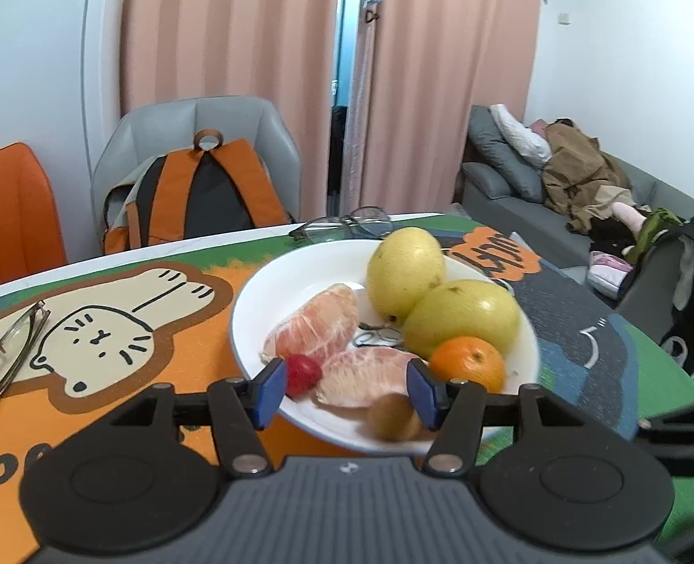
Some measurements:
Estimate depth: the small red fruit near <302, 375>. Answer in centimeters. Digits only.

17.1

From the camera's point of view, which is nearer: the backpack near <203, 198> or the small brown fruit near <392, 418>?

small brown fruit

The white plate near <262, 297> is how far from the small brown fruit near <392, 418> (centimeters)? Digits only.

12.1

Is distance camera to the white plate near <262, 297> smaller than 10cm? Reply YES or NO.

NO

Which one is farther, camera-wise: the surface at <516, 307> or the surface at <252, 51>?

surface at <252, 51>

